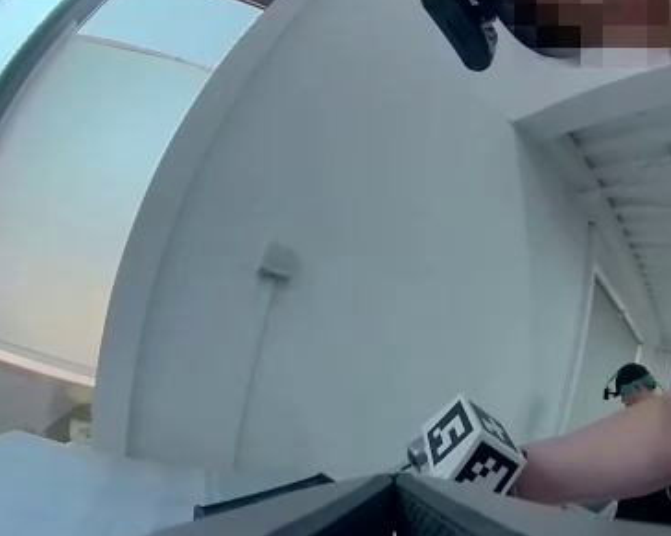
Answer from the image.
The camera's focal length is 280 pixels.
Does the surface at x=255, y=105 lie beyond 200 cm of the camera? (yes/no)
No.

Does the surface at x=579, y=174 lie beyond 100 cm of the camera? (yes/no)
Yes.

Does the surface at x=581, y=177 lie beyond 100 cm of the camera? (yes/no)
Yes.

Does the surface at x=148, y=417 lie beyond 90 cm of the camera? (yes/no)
No.

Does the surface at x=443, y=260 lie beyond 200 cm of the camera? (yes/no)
No.

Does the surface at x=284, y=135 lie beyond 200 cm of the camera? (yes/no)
No.

